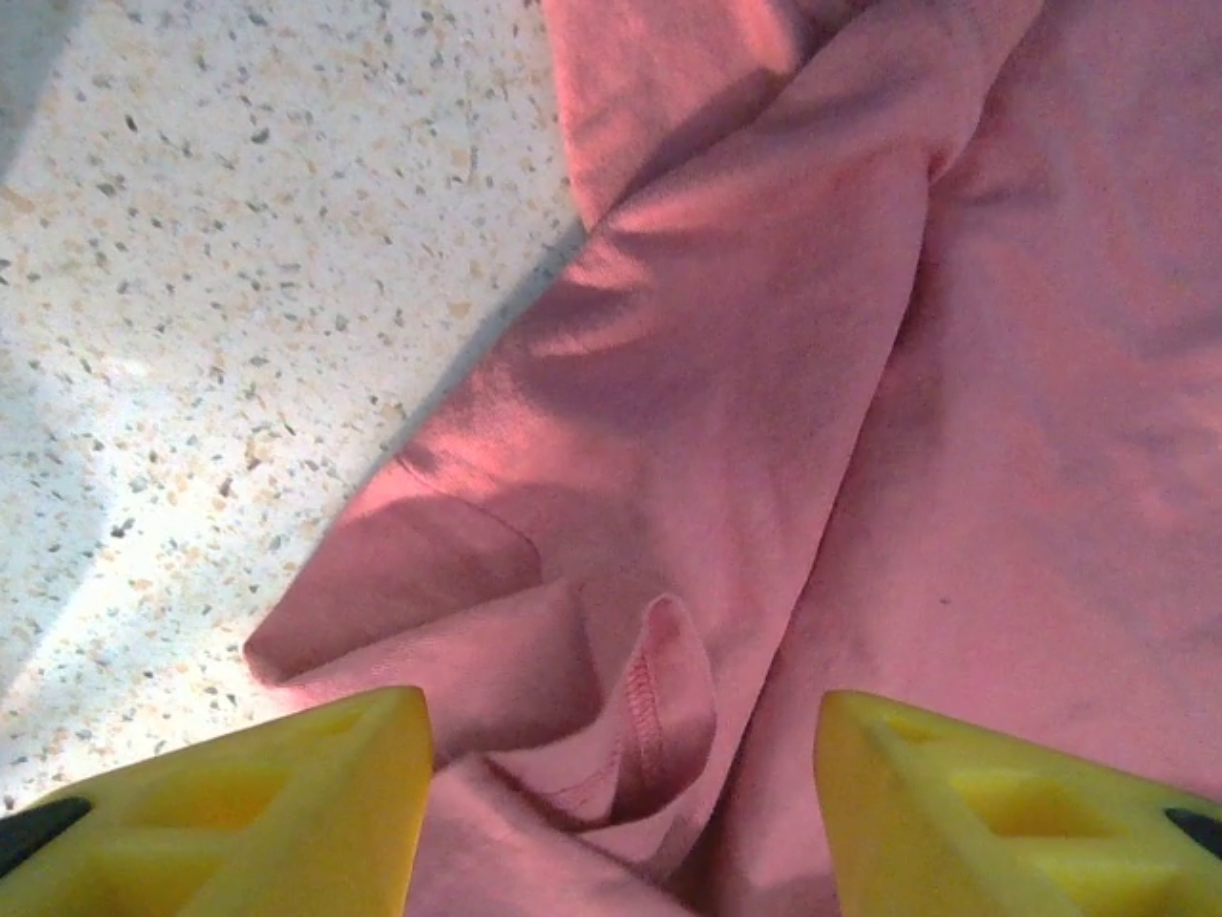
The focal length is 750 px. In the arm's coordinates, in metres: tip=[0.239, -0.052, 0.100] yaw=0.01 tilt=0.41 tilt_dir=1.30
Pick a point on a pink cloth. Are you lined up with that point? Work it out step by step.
Pink cloth: pixel (860, 405)
Where the gripper would land: (581, 569)
Error right in the picture ≈ 0.066 m
Error up in the picture ≈ 0.039 m
Picture right, in the arm's axes = (cos(yaw), sin(yaw)) = (cos(0.01), sin(0.01)) = (1.000, 0.010)
Picture up, in the arm's axes = (-sin(yaw), cos(yaw)) = (-0.010, 1.000)
Move = error right * picture right + error up * picture up = 0.066 * (1.000, 0.010) + 0.039 * (-0.010, 1.000) = (0.066, 0.040) m
New position = tip + move = (0.239, -0.052) + (0.066, 0.040) = (0.305, -0.012) m
Length of the move = sqrt(0.066^2 + 0.040^2) = 0.077 m
Lined up (within 0.02 m)? 0.077 >= 0.02, so no
